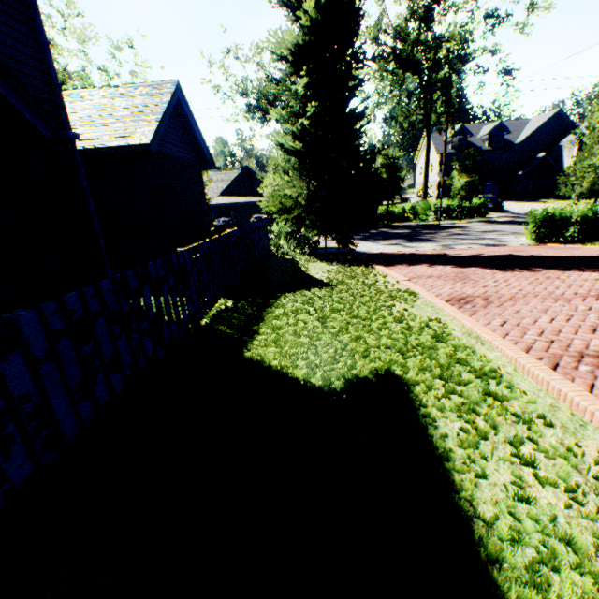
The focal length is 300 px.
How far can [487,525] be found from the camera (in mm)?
1813

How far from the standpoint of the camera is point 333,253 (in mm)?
17672

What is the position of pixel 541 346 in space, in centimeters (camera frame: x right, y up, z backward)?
(318, -62, -393)

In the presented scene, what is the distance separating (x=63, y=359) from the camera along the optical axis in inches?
91.0

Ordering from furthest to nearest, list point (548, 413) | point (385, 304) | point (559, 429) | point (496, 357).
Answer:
point (385, 304) > point (496, 357) > point (548, 413) > point (559, 429)

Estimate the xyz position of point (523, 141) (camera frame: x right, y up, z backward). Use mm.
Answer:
(31434, 22116, -42000)

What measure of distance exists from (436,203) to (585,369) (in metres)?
32.7

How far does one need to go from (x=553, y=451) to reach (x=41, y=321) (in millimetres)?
6581

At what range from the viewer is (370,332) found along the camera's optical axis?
4359 millimetres

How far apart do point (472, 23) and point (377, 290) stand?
32407 millimetres

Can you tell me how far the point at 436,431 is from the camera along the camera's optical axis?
2.46 m

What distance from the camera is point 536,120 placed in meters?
43.1

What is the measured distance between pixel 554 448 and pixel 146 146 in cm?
975

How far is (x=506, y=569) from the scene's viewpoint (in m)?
1.57

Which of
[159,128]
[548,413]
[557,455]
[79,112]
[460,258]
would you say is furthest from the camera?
[460,258]

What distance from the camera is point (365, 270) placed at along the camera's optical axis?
10.1 m

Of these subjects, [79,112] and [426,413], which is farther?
[79,112]

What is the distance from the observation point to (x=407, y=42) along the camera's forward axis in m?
26.8

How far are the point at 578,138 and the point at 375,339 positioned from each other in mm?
24239

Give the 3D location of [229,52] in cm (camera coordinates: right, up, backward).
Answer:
(-567, 2005, -2434)

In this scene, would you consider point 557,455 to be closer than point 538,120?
Yes

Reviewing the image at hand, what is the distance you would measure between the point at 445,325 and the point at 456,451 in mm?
2813

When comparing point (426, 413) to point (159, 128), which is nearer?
point (426, 413)
